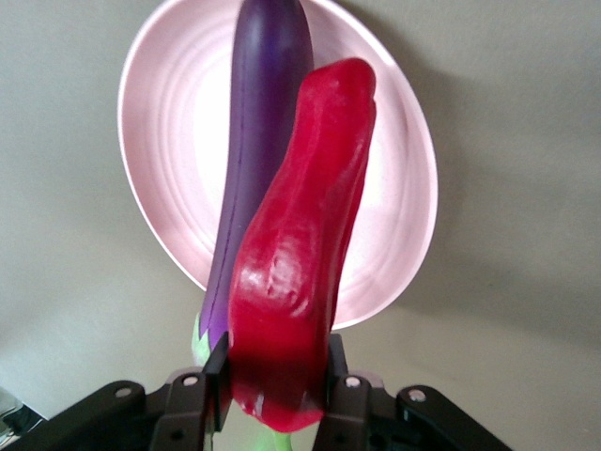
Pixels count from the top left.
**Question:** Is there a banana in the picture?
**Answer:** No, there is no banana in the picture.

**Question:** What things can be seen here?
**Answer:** A red pepper, a purple eggplant, a pink plate and a black gripper can be seen on a greyish surface.

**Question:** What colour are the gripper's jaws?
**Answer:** The gripper's jaws are black.

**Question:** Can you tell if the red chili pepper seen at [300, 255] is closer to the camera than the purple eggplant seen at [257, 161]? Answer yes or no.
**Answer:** Yes

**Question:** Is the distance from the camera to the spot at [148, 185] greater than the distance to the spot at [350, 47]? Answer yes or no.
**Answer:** Yes

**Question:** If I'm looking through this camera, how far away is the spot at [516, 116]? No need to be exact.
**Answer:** Around 154 millimeters

